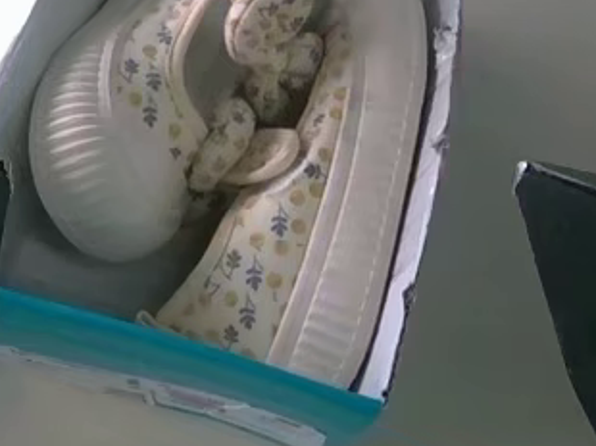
Determine the distance from the surface at (256, 139) to the surface at (370, 285). Give it in inches. Roughly is fine. Reply in plain English.
=> ~3 inches
From where the camera is, is the surface at (256, 139) the more distant one compared to the surface at (370, 285)? True or false?
=> True
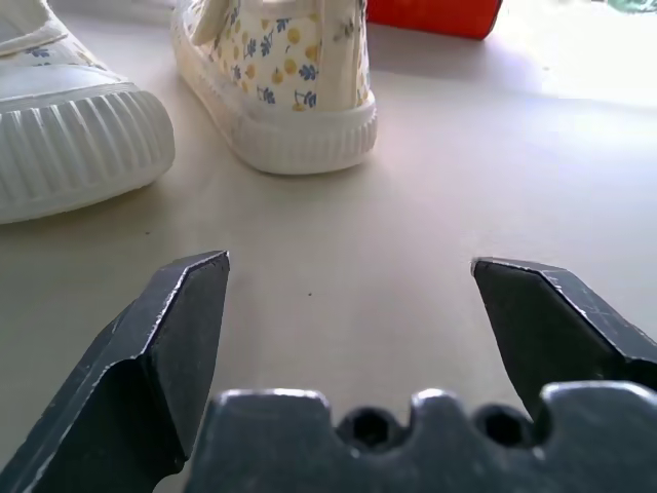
Determine the distance from the surface at (318, 336) to the surface at (335, 16). Give it in inches. Roughly is fine. Reply in plain English.
=> ~4 inches
From where the camera is, is the surface at (318, 336) the more distant one compared to the surface at (335, 16)? True or false?
=> False
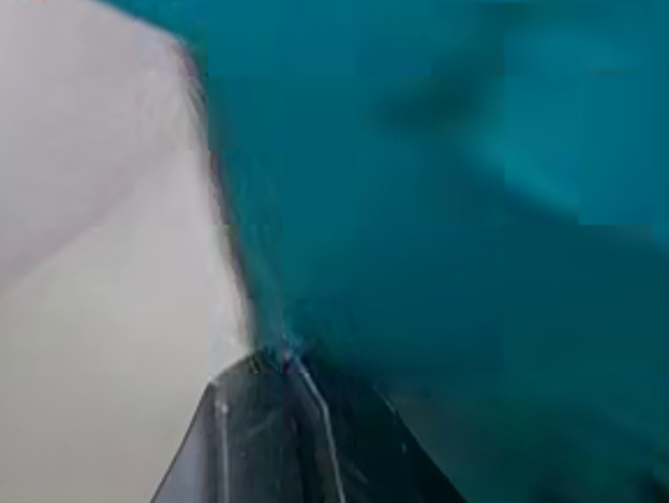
Determine the distance from the surface at (28, 114) to the surface at (355, 425). Give it in inches. Roughly is fine. Reply in plain English.
=> ~4 inches
From where the camera is, is the surface at (31, 158) the more distant one compared to the surface at (341, 318)? True or false?
=> True
